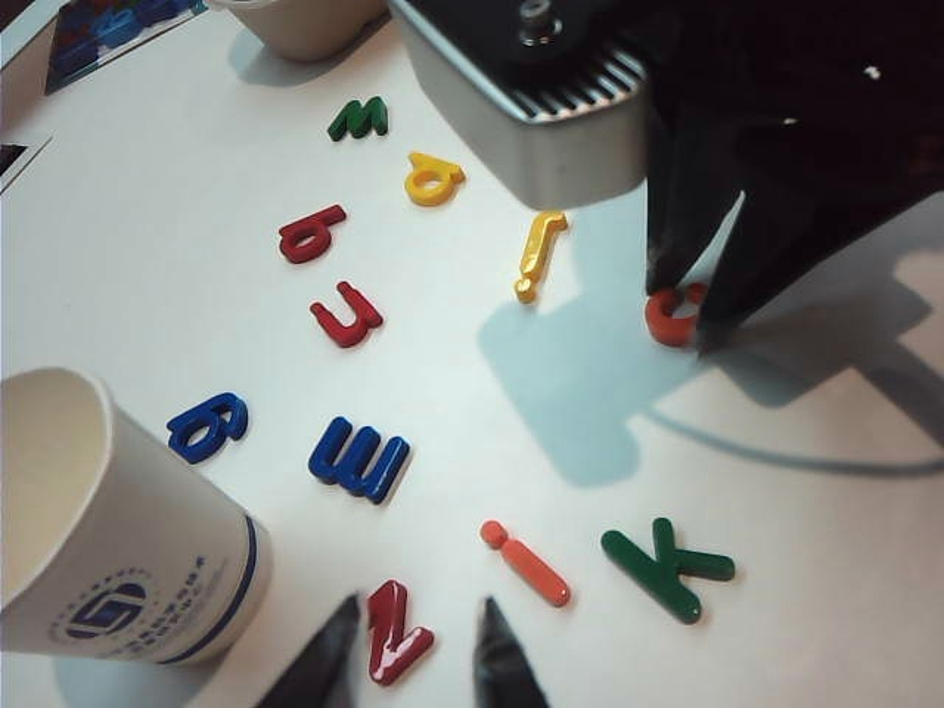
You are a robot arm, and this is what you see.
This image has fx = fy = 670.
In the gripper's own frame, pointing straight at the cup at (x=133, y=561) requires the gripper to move down.
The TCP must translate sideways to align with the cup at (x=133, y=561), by 0.08 meters left.
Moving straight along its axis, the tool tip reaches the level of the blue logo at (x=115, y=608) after 0.05 meters.
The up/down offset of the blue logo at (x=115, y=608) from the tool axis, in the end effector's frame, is 0.06 meters down.
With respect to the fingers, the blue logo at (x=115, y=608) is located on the left.
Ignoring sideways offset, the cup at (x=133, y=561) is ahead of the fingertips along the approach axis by 0.05 meters.
